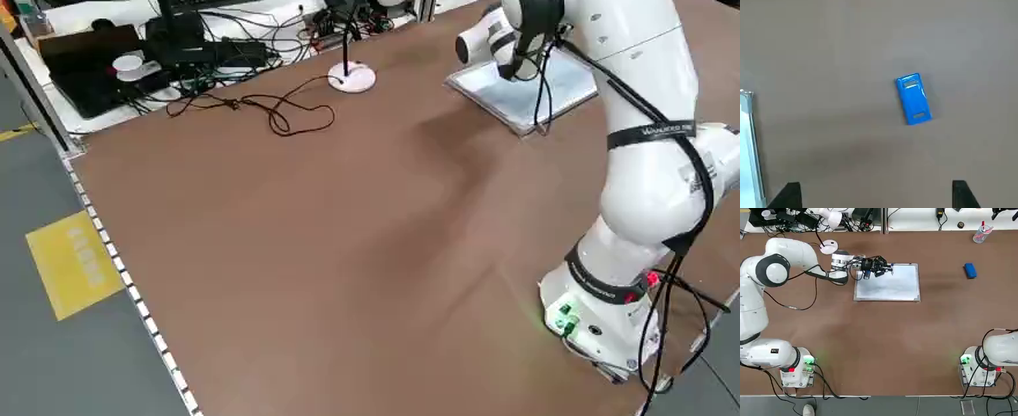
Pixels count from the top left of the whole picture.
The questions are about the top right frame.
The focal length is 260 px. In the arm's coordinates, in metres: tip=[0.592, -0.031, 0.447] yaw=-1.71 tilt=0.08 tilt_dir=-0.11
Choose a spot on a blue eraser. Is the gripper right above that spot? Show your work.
Blue eraser: at (913, 98)
Spot straight below the gripper: (890, 110)
Offset right in the picture ≈ 0.050 m
Offset up in the picture ≈ 0.028 m
Picture right, in the arm's axes = (cos(yaw), sin(yaw)) = (cos(-1.71), sin(-1.71)) = (-0.139, -0.990)
Picture up, in the arm's axes = (-sin(yaw), cos(yaw)) = (0.990, -0.139)
Move = offset right × picture right + offset up × picture up = 0.050 × (-0.139, -0.990) + 0.028 × (0.990, -0.139) = (0.021, -0.053) m
Goal = tip + move = (0.592, -0.031) + (0.021, -0.053) = (0.613, -0.084) m
Length of the move = √(0.021² + (-0.053)²) = 0.057 m
Lined up (within 0.02 m)? 0.057 ≥ 0.02, so no
